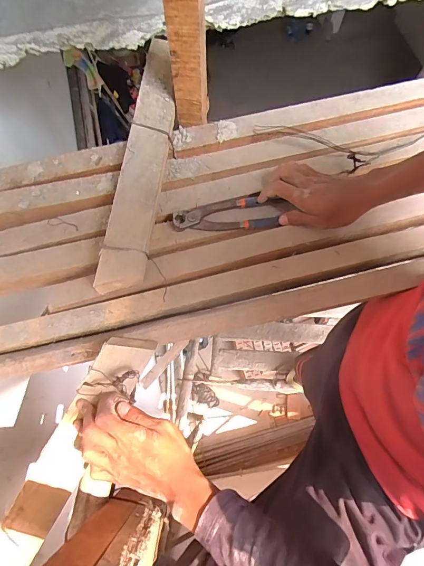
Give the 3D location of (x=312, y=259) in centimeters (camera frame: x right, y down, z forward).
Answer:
(13.8, -3.2, 46.1)

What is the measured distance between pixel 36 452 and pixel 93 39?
31.66 inches

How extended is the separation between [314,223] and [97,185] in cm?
31.5

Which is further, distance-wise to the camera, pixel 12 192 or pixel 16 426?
pixel 16 426

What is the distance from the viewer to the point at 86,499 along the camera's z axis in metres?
0.422

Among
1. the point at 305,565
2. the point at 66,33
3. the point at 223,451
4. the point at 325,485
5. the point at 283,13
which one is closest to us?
the point at 305,565

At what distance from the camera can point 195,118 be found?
1.728 feet

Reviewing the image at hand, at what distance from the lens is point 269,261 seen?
1.536 ft

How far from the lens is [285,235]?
1.560ft

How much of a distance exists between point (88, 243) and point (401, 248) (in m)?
0.430

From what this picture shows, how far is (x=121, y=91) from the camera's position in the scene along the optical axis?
89.69 inches

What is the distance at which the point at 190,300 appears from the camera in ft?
1.472

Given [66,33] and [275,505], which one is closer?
[275,505]

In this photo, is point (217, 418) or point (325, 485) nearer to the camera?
point (325, 485)

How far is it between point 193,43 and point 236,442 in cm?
271.1

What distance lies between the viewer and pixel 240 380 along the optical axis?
1.238 meters

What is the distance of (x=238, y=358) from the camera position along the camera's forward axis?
1240 millimetres

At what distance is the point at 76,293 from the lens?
45.5cm

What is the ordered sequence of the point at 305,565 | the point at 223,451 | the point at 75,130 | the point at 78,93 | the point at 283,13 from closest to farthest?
the point at 305,565 < the point at 283,13 < the point at 75,130 < the point at 78,93 < the point at 223,451

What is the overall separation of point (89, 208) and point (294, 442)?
8.645 feet

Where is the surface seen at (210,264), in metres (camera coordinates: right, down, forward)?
(-0.002, -0.026, 0.471)

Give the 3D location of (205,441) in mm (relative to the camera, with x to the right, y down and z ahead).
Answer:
(-47, 1231, 2625)

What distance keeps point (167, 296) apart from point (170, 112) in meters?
0.274
